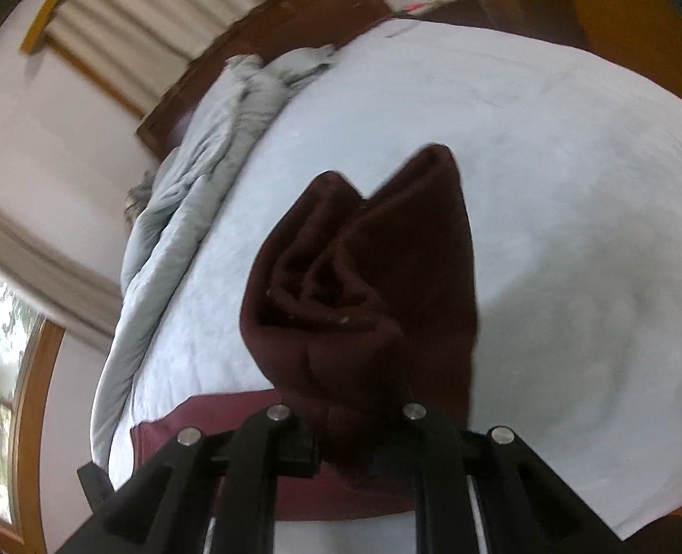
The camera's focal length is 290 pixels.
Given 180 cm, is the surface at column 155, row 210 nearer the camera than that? yes
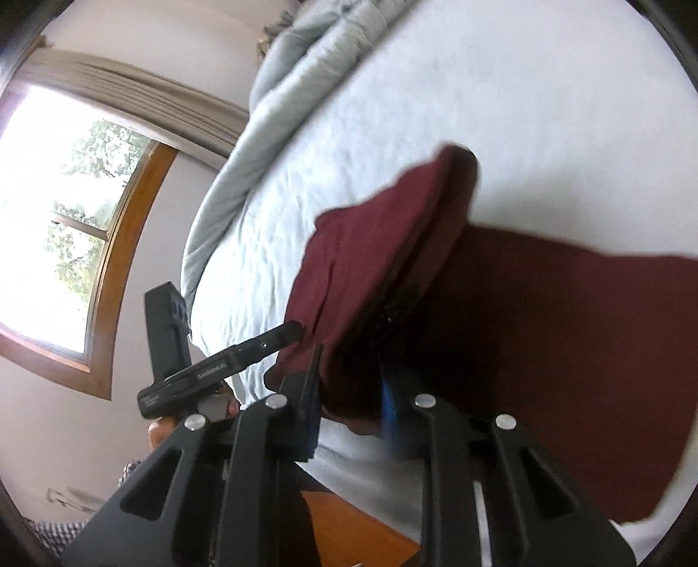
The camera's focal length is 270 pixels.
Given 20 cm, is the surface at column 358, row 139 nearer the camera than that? no
